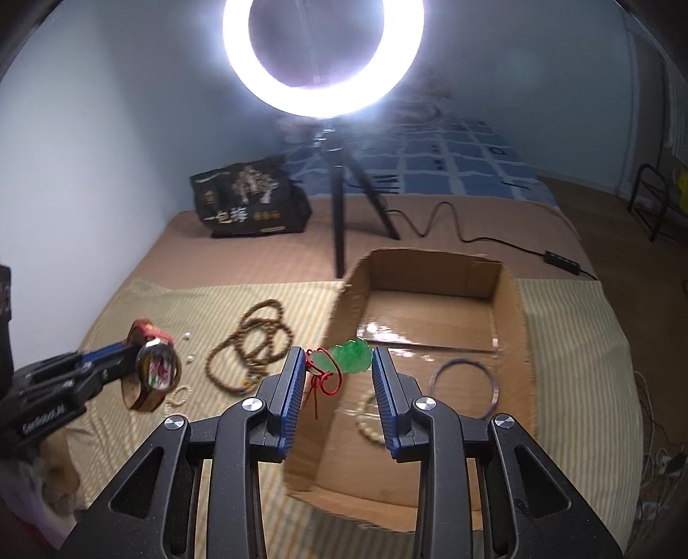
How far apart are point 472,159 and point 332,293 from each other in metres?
0.65

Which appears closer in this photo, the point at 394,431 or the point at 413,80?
the point at 394,431

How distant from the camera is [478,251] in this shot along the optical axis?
35.9 cm

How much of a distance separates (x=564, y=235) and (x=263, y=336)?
53.6cm

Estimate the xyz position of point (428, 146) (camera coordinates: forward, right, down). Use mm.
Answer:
(773, 307, -473)

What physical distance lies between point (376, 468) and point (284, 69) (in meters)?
0.44

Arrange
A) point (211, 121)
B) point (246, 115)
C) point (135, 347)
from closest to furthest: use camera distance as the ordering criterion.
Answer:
point (135, 347), point (211, 121), point (246, 115)

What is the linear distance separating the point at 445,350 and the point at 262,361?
0.662ft

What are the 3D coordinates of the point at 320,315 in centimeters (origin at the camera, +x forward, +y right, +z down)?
(32.8, -2.3, 3.7)

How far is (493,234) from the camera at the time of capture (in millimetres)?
380

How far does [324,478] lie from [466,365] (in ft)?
0.57

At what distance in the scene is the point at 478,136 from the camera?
85.1 centimetres

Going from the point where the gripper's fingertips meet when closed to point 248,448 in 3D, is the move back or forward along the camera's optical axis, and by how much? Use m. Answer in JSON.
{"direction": "back", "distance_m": 0.070}

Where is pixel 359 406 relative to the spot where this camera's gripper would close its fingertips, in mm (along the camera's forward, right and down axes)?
(100, 18, 76)

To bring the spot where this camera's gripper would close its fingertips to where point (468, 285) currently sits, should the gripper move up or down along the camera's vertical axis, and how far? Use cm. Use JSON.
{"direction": "up", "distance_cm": 3.7}

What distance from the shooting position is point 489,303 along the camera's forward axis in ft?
0.92

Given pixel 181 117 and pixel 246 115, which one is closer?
pixel 181 117

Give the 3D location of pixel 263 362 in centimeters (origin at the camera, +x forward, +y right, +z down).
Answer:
(28.6, -8.5, 8.7)

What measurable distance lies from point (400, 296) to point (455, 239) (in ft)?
0.52

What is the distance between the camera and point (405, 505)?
0.16 meters

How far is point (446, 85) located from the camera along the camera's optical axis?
73.2 centimetres

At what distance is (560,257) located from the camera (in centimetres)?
30.2

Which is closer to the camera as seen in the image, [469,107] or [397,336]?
[397,336]

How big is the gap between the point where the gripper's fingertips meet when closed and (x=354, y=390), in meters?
0.14

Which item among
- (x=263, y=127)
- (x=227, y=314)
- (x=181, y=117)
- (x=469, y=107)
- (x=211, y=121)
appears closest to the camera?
(x=227, y=314)

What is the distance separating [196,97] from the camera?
23.75 inches

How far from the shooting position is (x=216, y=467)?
5.0cm
